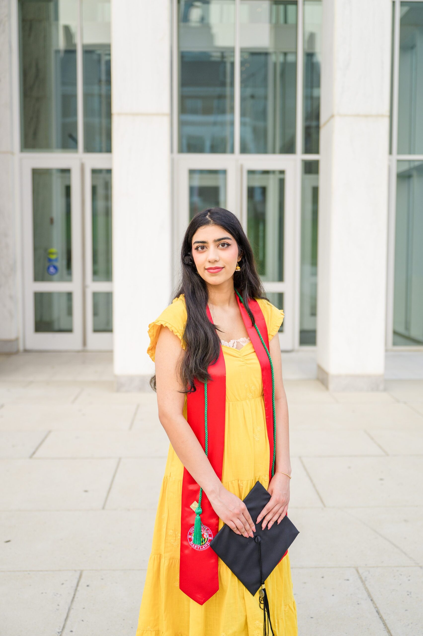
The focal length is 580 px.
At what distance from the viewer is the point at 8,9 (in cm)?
931

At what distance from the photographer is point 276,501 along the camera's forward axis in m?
1.99

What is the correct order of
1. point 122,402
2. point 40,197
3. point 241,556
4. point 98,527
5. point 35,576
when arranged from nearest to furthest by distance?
1. point 241,556
2. point 35,576
3. point 98,527
4. point 122,402
5. point 40,197

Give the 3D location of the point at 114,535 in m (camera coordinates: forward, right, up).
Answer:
(3.43, -0.58, -1.30)

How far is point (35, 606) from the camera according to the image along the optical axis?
273 centimetres

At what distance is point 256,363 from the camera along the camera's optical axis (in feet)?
6.75

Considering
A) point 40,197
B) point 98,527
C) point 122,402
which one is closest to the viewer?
point 98,527

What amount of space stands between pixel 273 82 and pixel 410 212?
3306 mm

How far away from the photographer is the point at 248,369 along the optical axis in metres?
2.04

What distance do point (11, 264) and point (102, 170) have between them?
7.35 ft

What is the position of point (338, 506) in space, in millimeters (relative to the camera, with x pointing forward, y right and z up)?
(3848, 848, -1260)

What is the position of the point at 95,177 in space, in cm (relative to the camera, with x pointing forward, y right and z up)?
(996, -201, 244)

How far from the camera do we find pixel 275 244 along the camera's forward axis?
10.1m

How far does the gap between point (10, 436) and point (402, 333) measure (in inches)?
291

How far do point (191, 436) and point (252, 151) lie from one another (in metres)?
8.79

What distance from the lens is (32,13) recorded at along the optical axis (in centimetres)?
978

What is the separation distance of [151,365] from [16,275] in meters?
4.02

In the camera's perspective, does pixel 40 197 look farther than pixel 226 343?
Yes

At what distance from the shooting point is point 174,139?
9.91 m

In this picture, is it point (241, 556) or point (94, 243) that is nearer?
point (241, 556)

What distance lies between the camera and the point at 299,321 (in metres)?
10.1

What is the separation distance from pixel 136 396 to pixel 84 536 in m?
3.35

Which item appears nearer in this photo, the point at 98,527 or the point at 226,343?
the point at 226,343
